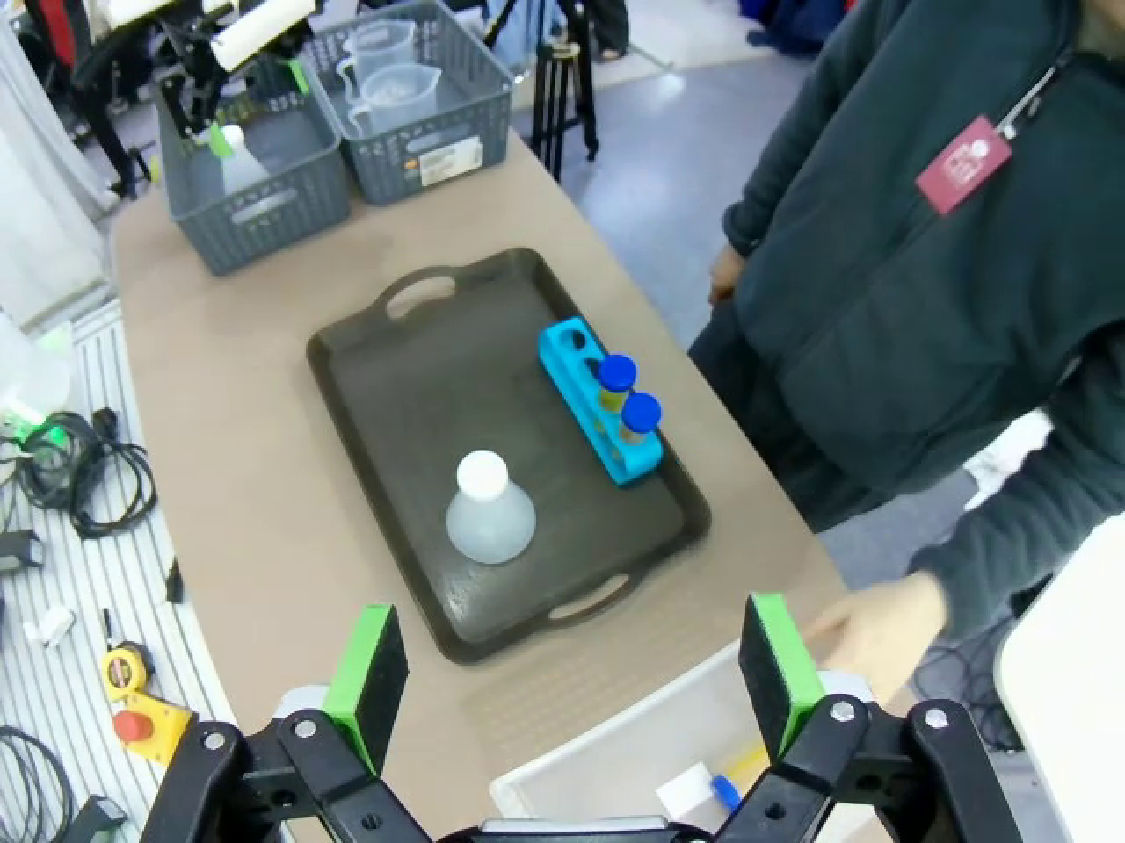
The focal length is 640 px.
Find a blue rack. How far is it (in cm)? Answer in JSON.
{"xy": [572, 355], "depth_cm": 62.3}
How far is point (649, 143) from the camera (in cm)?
217.6
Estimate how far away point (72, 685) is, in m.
0.62
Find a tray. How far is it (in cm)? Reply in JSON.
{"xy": [431, 381], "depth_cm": 67.0}
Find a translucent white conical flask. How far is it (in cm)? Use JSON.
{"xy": [489, 518], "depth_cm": 52.3}
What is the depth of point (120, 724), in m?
0.53
